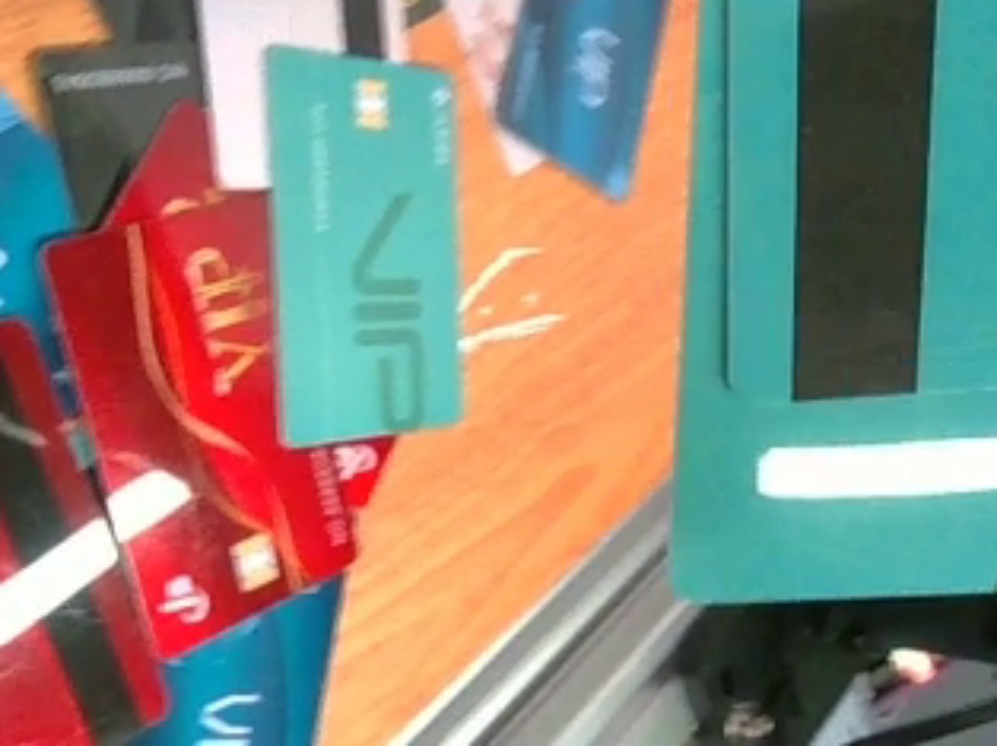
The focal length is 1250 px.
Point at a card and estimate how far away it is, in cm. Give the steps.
Position in the image: (363, 128)
Edge pixels: (360, 62), (373, 433)
Apparent span = sqrt((373 - 360)^2 + (433 - 62)^2) = 371 px
True span ≈ 8.4 cm
Distance = focal length * true span / apparent span = 1250 * 8.4 / 371 = 28.3 cm
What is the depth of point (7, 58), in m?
0.222
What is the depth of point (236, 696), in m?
0.264
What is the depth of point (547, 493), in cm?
33.8
